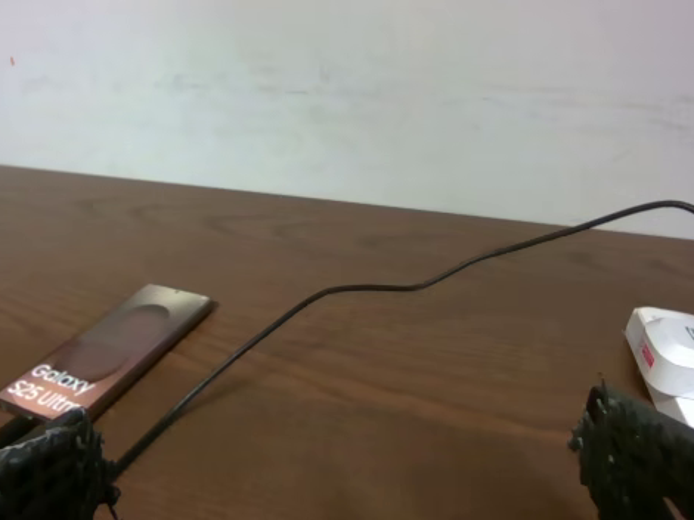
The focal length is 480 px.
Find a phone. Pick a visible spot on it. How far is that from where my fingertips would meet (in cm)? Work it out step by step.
Where the fingertips would meet: pixel (324, 439), depth ≈ 9.5 cm
Phone: pixel (98, 364), depth ≈ 35.3 cm
Ahead = object depth - fingertip depth = 35.3 - 9.5 = 25.8 cm
Right of the fingertips ≈ -16.8 cm
Down from the fingertips ≈ 3.9 cm
Straight-line distance = sqrt(ahead^2 + right^2 + down^2) = sqrt(25.8^2 + (-16.8)^2 + 3.9^2) = 31.0 cm
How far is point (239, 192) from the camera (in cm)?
66.7
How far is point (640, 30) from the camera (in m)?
0.45
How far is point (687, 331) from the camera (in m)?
0.32
